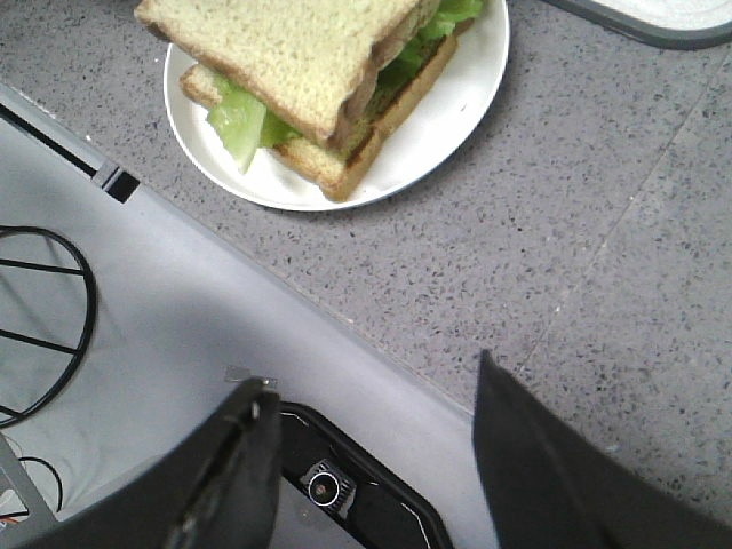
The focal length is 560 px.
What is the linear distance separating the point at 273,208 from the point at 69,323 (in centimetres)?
119.2

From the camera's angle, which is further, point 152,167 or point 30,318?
point 30,318

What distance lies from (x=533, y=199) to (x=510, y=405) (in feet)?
0.625

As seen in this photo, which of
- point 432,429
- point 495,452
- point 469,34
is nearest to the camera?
point 495,452

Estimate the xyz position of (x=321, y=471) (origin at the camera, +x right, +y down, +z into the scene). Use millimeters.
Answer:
(-69, 357, 961)

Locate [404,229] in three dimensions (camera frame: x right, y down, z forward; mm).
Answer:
(21, -16, 276)

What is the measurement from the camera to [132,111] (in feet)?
1.089

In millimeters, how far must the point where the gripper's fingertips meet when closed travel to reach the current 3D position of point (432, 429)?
1070

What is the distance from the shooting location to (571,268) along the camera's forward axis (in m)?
0.255

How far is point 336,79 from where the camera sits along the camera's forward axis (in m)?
0.226

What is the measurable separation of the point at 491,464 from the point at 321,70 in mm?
173

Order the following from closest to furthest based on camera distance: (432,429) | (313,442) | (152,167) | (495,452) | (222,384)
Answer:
1. (495,452)
2. (152,167)
3. (313,442)
4. (432,429)
5. (222,384)

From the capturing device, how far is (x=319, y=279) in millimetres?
277

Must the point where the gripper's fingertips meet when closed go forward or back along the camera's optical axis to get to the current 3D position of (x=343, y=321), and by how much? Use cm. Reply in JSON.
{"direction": "forward", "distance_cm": 15.2}

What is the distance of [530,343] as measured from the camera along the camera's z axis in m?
0.249

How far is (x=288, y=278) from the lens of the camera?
11.03 inches

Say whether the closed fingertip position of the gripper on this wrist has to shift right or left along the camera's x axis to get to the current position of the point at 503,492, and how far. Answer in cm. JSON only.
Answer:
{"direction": "right", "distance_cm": 2.1}

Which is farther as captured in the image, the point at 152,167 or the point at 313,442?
the point at 313,442

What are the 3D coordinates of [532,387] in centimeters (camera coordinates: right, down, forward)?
(7.3, 5.4, 24.3)

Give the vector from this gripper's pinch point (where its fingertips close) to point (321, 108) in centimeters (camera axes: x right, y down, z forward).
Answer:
(-1.9, -9.3, 10.8)

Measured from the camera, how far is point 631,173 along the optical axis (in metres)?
0.263

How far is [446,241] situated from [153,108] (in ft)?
0.624

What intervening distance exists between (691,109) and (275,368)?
42.22 inches

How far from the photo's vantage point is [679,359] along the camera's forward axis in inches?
9.28

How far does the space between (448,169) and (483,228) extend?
35mm

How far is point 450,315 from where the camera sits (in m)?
0.259

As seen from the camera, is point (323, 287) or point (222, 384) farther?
point (222, 384)
